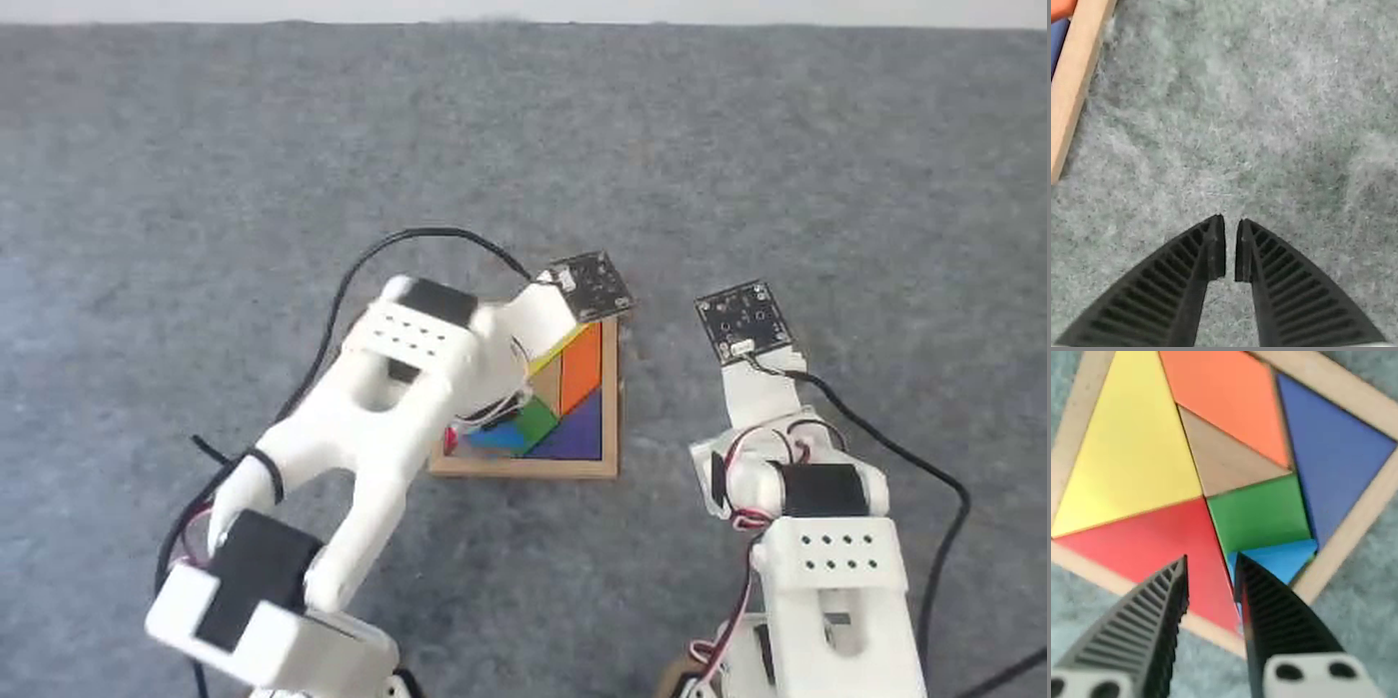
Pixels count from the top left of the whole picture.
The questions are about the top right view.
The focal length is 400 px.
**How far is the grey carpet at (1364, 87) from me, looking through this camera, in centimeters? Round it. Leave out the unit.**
16

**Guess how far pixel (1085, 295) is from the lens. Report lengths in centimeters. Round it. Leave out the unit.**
16

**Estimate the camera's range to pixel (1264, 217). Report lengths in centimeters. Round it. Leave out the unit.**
16

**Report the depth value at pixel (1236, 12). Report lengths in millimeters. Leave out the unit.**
158

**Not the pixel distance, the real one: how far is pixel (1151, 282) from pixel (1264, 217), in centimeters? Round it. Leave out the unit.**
7

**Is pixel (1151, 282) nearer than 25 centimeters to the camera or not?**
yes

